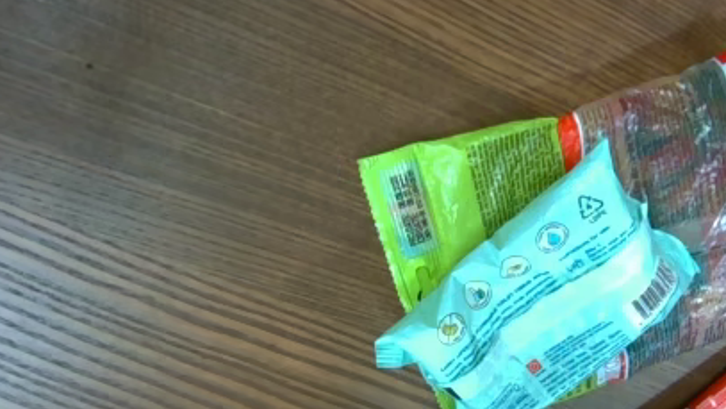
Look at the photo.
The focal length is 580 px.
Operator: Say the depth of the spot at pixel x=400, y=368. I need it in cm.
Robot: It's 26.2 centimetres away.
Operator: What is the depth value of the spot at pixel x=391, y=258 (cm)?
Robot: That's 24.2 centimetres.
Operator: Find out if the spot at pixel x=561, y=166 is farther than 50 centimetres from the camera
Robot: no
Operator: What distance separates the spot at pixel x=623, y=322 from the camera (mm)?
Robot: Estimated at 222 millimetres.
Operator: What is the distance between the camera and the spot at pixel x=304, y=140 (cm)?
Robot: About 23.7 centimetres from the camera.
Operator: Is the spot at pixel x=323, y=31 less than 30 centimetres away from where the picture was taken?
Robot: yes
